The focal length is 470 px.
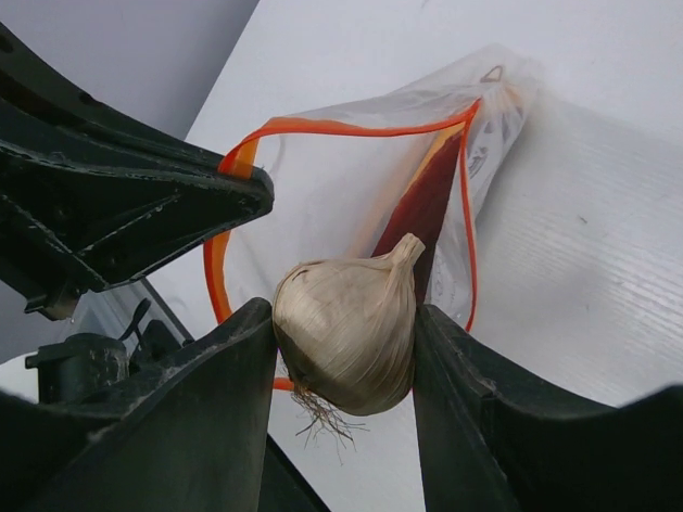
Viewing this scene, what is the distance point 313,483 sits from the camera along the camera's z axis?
405mm

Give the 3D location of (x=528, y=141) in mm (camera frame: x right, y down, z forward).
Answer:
(147, -90, 363)

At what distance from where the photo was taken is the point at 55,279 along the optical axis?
0.644 ft

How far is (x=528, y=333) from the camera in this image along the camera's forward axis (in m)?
0.330

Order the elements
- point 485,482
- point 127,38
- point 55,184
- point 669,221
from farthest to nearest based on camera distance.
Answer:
point 127,38 → point 669,221 → point 55,184 → point 485,482

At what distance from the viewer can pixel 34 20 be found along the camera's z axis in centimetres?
52.4

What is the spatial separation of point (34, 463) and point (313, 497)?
0.410 metres

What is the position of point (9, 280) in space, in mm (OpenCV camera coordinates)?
(-131, 10, 186)

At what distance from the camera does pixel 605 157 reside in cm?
32.7

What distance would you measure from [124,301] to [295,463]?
0.352 meters

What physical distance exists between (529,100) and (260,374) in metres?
0.343

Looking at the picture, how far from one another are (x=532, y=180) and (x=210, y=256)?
251 mm

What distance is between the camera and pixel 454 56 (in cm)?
42.2

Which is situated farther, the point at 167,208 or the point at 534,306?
the point at 534,306

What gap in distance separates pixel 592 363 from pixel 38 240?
0.316 metres

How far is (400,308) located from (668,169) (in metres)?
0.273

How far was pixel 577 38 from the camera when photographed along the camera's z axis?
0.359m

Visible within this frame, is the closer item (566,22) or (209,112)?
(566,22)

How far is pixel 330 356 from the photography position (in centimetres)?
12.3

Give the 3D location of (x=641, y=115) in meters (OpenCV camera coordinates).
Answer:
(0.210, -0.098, 0.320)

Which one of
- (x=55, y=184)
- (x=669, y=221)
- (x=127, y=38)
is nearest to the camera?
(x=55, y=184)

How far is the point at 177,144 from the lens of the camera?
7.84 inches

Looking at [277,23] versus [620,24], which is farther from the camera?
[277,23]
